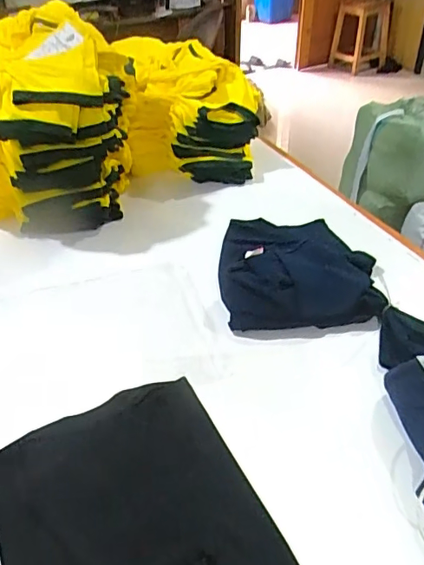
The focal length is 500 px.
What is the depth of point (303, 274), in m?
0.848
